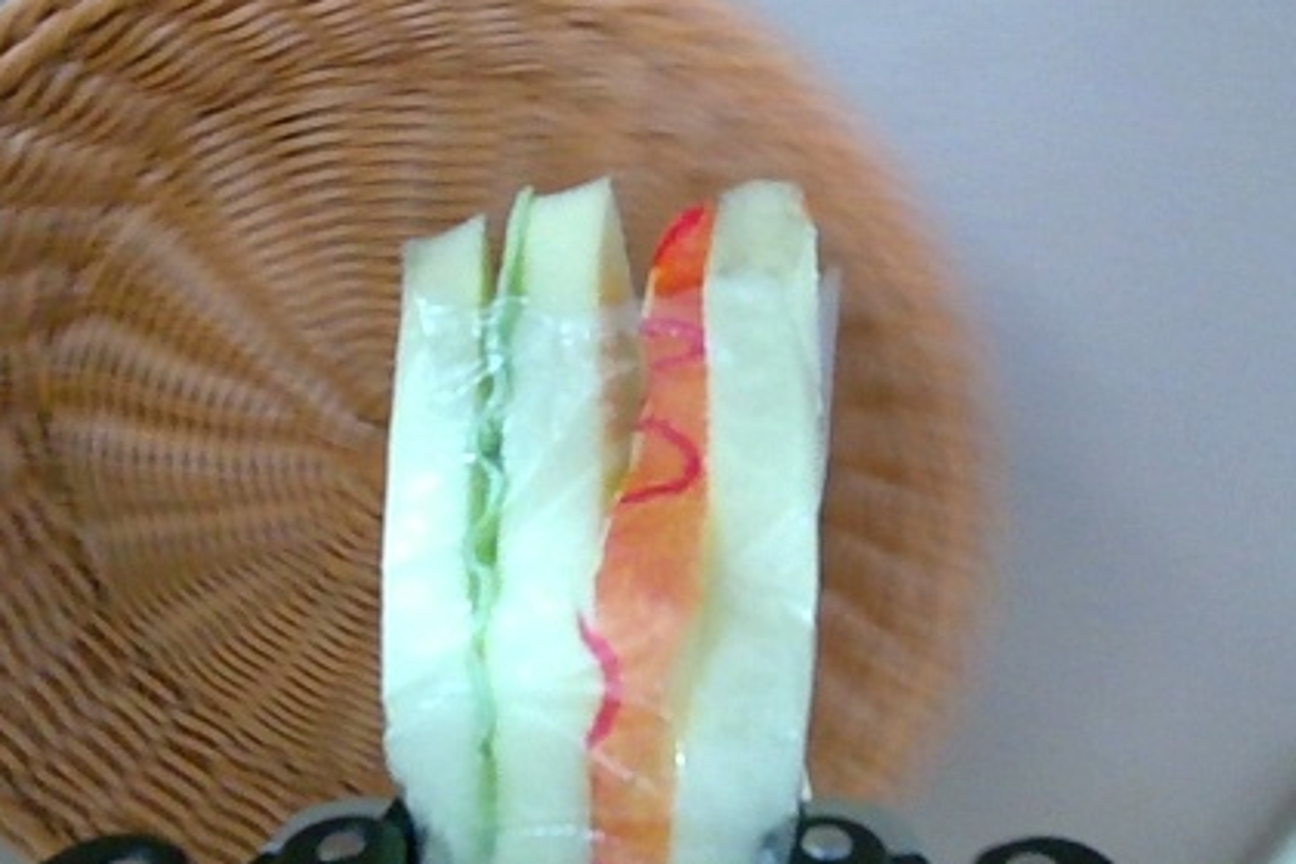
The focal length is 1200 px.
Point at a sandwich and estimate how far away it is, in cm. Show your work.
Location: (615, 624)
Edges: (385, 628), (814, 636)
Apparent span = √((814 - 385)² + (636 - 628)²) = 429 px
Actual span ≈ 4.4 cm
Distance from the camera = focal length · actual span / apparent span = 1200 · 4.4 / 429 = 12.3 cm
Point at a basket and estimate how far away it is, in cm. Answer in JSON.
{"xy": [121, 439], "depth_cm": 33.5}
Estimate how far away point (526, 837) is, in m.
0.115
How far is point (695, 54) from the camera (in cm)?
26.4
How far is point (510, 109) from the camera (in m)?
0.311
